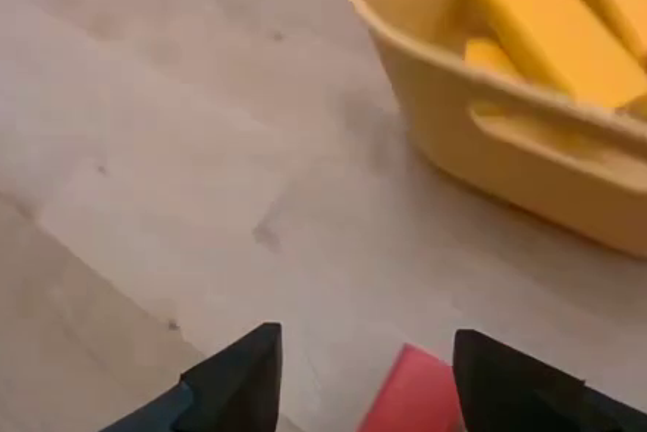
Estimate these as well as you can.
Estimate how much forward motion is left before the fingertips draw even with the red block located at (398, 428). (Unit: millimeters) Use a full sentence.
Counting only the direction the gripper points, the red block located at (398, 428) is ahead of the jaw tips by 21 millimetres.

State the up/down offset of the red block located at (398, 428) from the gripper's pointing line in the gripper's own frame. (Unit: millimeters) Use a full sentence.
Viewed through the wrist-mounted camera, the red block located at (398, 428) is displaced vertically from the gripper's boresight by 43 millimetres down.

Does the red block located at (398, 428) lie left or right of the jaws? Use a full sentence.
To reach the red block located at (398, 428), the hand has to go right.

